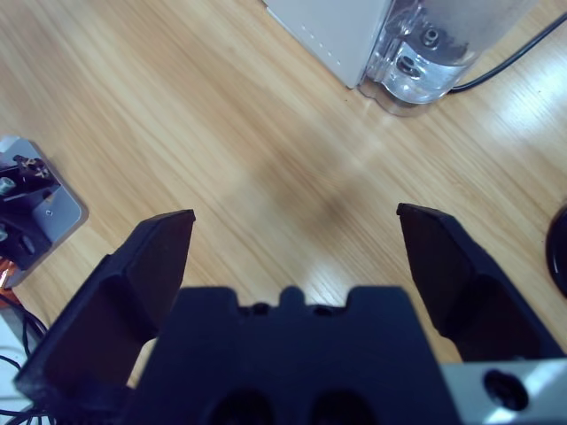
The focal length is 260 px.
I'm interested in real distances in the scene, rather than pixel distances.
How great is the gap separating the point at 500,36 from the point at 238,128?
0.209 metres

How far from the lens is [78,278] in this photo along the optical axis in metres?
0.247

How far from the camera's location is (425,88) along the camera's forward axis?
0.705 feet

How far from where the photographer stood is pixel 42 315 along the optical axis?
24.5cm

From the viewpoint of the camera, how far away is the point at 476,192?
9.90 inches

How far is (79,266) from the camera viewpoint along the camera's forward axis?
0.815 ft

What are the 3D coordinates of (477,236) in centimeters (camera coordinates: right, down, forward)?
(17.6, 1.1, 24.8)

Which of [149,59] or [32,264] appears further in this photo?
[149,59]

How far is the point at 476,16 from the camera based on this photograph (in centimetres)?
14.0

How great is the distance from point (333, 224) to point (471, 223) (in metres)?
0.131

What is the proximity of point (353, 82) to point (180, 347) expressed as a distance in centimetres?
26.9

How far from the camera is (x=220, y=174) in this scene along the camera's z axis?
25.5 cm

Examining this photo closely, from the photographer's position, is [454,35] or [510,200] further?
[510,200]

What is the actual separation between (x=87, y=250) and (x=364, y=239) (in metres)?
0.264

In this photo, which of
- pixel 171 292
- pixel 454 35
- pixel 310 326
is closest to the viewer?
pixel 310 326

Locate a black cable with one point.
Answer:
(509, 62)

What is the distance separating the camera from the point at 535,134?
25.5 cm

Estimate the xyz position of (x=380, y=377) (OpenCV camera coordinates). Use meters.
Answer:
(0.014, 0.024, 0.042)
